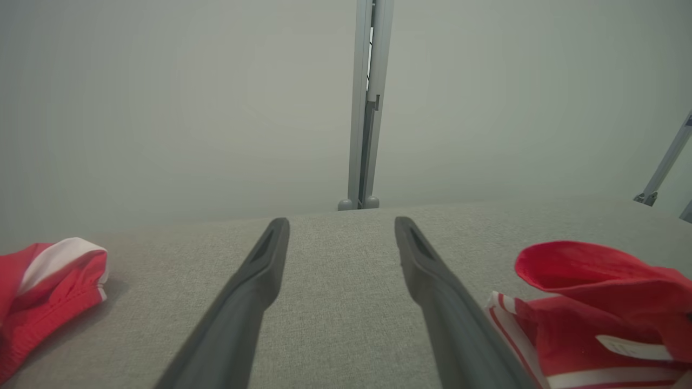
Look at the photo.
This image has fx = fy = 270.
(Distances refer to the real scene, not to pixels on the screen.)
How far do you reckon the spot at pixel 379,269 is from the spot at pixel 240,147? Round it. I get 47cm.
closer to camera: the spot at pixel 379,269 or the spot at pixel 240,147? I'd say the spot at pixel 379,269.
What's the depth to the spot at pixel 217,123? Round it. I'd estimate 57cm.
What depth does the camera see the spot at pixel 413,110 at? Round it. About 64cm from the camera.
Are the camera and the spot at pixel 111,205 more than 100cm apart? no
what depth is the spot at pixel 563,49 at
Round it. Depth: 61cm.
Measure the straight-line distance from the spot at pixel 111,205 to the spot at pixel 413,110. Round it. Somewhere around 76cm.
Say the depth of the spot at pixel 79,64. Round it. I'd say 47cm.
